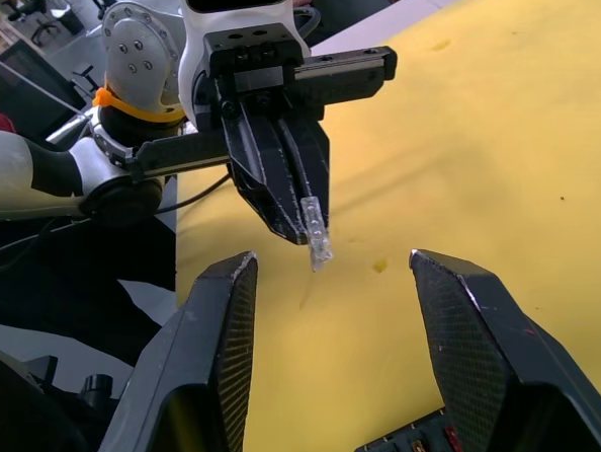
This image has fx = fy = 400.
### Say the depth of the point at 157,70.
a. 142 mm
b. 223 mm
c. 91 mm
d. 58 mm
b. 223 mm

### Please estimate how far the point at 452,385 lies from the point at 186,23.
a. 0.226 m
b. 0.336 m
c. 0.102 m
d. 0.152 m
d. 0.152 m

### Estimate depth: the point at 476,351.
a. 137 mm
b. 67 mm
b. 67 mm

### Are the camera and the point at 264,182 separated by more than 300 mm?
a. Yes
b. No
b. No

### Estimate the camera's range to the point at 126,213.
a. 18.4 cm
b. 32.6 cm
b. 32.6 cm

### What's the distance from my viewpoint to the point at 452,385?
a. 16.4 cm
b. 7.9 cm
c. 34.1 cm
b. 7.9 cm

